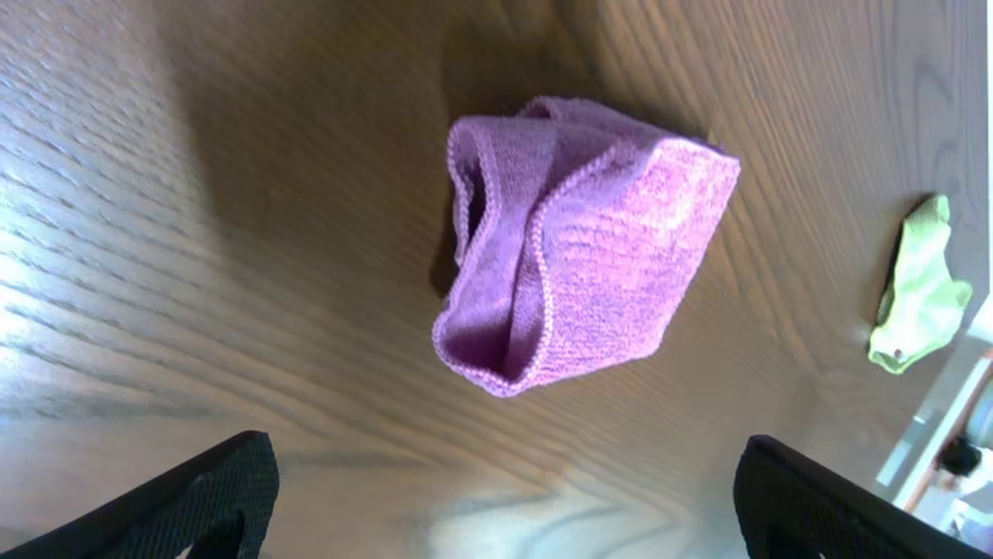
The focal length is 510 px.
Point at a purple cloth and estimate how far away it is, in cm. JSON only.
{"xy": [591, 194], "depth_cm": 17.6}
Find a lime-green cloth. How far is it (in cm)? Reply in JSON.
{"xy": [925, 297], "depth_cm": 55.3}
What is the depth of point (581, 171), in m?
0.163
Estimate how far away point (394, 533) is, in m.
0.256
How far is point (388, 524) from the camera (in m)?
0.252
